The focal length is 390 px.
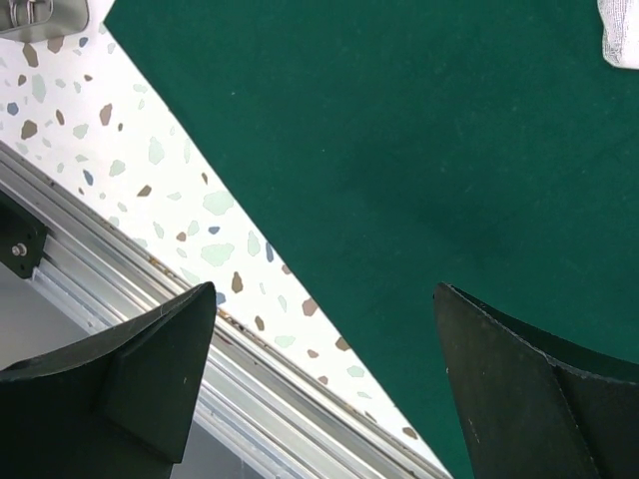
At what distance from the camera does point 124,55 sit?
311 mm

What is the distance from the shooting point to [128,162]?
1.104 feet

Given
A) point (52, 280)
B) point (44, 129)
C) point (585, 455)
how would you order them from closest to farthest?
point (585, 455) < point (44, 129) < point (52, 280)

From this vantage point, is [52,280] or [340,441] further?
[52,280]

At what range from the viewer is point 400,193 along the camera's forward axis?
0.857 ft

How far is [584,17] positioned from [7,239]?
1.706ft

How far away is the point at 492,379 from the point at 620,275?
18.5 centimetres

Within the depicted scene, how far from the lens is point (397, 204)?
26.4 centimetres

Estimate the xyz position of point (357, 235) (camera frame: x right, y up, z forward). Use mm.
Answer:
(22, 8, 279)

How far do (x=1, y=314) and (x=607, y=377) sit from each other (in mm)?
578

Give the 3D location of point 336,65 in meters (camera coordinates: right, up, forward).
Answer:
(0.006, 0.118, 0.255)

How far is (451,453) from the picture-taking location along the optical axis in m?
0.29

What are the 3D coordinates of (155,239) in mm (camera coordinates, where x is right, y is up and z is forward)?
(-153, 6, 348)

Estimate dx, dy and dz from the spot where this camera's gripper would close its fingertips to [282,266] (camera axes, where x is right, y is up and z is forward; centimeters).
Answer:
(-3.4, 0.1, 16.0)

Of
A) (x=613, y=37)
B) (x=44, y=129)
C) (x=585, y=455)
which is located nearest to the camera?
(x=585, y=455)

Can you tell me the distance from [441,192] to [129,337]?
208 mm

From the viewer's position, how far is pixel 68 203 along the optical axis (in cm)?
37.5

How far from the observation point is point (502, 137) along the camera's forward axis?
0.759 feet

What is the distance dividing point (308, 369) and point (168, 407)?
9.02 inches

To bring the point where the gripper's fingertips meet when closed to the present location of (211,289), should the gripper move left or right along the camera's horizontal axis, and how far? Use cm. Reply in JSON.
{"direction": "left", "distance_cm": 4.1}

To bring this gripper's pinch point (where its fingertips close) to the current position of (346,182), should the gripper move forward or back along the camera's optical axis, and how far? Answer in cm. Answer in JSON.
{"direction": "forward", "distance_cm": 12.3}

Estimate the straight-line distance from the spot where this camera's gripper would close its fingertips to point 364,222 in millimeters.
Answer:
133

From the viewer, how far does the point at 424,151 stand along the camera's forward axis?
0.25m

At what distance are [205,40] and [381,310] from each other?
235 mm

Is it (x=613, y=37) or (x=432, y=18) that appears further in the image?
(x=432, y=18)

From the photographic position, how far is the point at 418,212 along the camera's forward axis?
0.26 metres
